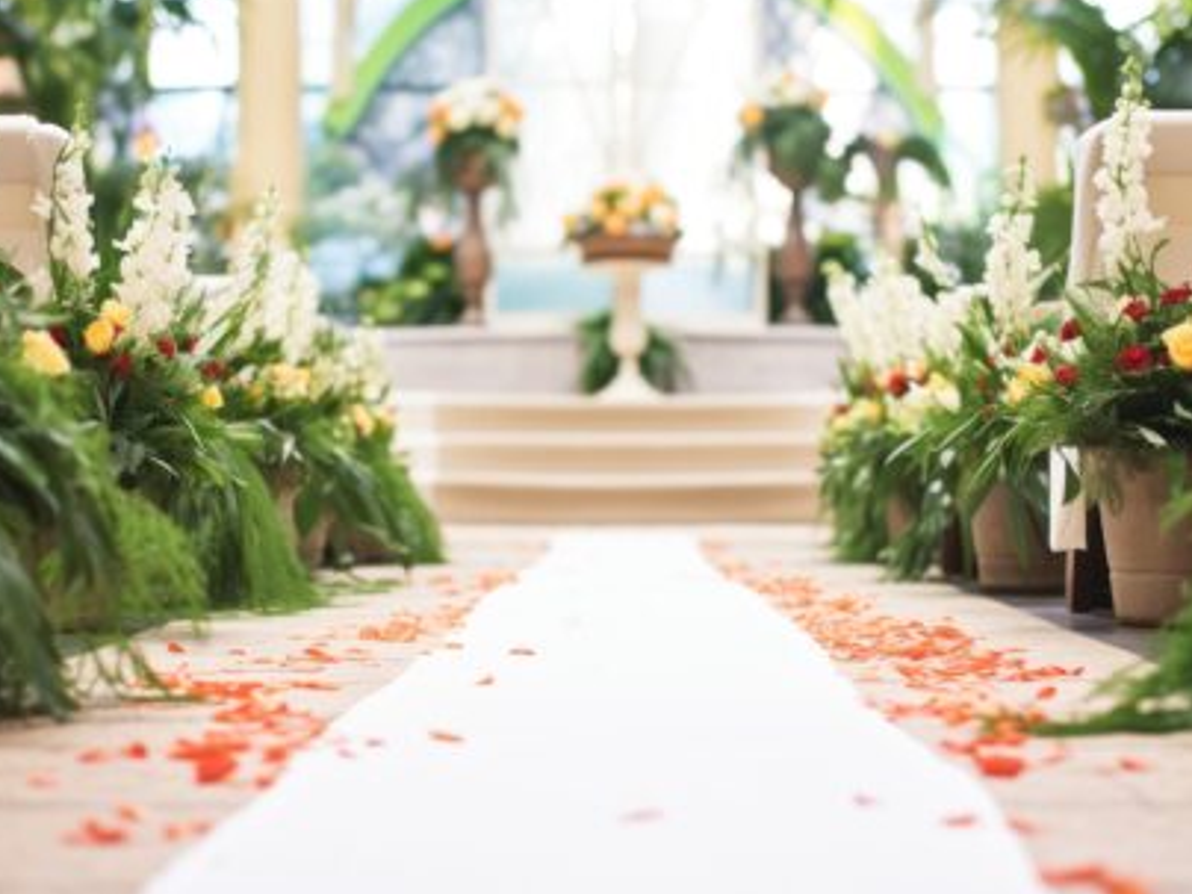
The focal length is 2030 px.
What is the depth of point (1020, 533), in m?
4.895
